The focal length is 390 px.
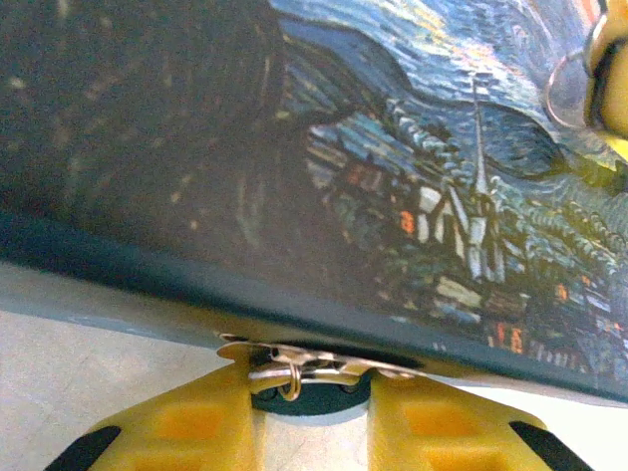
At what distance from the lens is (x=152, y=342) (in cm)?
9.6

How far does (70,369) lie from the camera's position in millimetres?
85

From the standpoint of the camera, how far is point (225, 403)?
2.78 inches

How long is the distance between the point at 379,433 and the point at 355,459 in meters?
0.06

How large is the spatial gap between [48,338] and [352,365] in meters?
0.07

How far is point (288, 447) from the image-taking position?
108 mm

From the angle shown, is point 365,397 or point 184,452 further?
point 365,397

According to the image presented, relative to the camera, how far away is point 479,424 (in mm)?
64

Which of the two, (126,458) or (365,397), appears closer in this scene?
(126,458)

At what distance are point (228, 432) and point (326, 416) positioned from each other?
0.094ft

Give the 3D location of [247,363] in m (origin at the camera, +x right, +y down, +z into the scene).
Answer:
(-0.015, 0.029, 0.087)

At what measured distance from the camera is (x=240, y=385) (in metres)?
0.08

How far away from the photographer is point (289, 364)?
79 mm

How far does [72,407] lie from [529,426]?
0.09m

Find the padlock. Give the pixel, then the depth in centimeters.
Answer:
(310, 394), 8.5 centimeters

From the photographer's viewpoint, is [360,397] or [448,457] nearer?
[448,457]

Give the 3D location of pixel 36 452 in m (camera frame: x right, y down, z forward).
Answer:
(-0.057, 0.044, 0.078)

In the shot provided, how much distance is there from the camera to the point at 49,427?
0.264 feet
